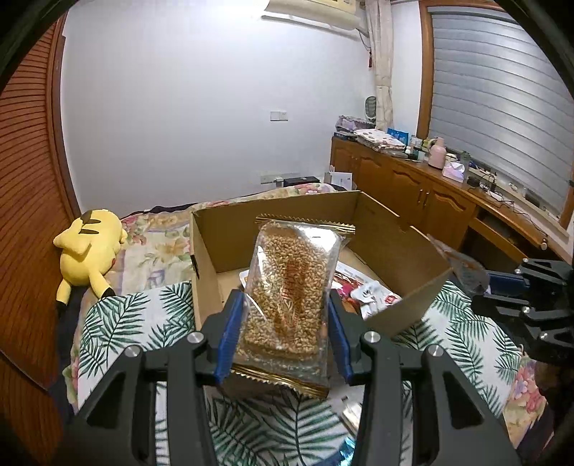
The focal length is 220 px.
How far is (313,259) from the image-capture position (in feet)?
0.406

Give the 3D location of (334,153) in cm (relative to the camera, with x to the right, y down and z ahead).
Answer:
(50.1, -86.9, 210.5)

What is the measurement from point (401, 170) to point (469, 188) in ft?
1.748

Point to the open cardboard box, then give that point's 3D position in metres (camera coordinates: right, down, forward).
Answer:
[413, 247], at (0.193, 0.015, 0.295)

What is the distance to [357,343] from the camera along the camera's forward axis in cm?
7.3

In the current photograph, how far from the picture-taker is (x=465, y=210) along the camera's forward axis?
98.4 centimetres

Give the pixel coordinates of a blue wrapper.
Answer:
(346, 455)

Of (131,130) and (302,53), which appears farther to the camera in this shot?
(302,53)

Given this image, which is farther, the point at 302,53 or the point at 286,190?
the point at 302,53

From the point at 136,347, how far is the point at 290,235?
0.102 metres

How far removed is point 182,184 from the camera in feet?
5.679

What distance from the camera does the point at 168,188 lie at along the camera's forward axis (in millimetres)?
1694

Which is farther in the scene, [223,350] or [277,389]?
[277,389]

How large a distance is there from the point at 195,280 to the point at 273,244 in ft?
0.344

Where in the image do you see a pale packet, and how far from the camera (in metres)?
(350, 416), 0.179 metres

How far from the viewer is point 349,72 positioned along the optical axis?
1.690 metres

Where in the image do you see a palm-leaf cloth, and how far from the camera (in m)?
(126,323), 0.257 m

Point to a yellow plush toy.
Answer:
[90, 247]

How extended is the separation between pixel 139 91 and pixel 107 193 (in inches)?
35.33

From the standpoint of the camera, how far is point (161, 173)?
159.3 centimetres

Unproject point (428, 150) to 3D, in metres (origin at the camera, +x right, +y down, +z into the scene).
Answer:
(1.120, -0.685, 1.363)

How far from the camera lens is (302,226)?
0.136 m
